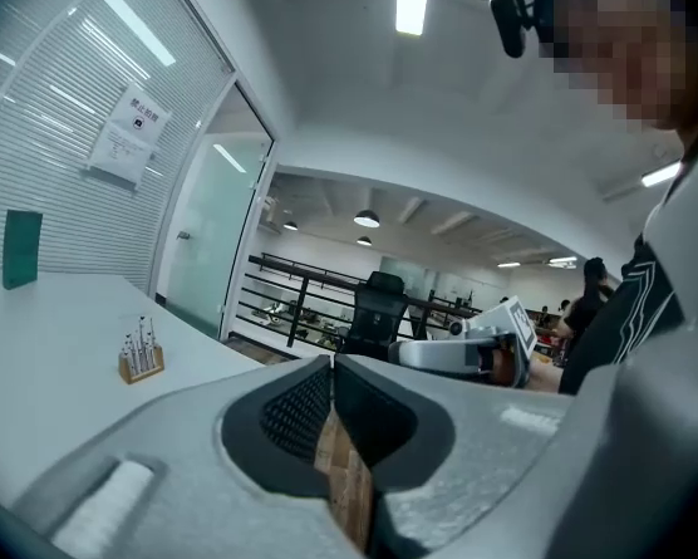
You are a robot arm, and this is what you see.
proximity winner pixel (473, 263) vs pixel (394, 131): pixel (394, 131)
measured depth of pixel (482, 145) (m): 1.87
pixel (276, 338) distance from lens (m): 2.27
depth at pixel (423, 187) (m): 1.95
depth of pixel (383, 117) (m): 1.89
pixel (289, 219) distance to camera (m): 5.09
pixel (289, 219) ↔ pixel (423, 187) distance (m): 4.12
